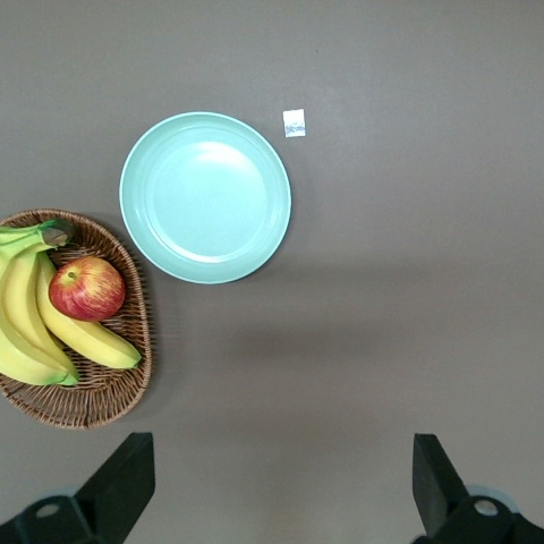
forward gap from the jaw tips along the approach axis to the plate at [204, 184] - 14.7 inches
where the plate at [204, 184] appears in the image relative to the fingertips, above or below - above
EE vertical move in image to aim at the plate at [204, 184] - up
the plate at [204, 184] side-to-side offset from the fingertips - 4.7 inches to the left
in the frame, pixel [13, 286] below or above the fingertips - above
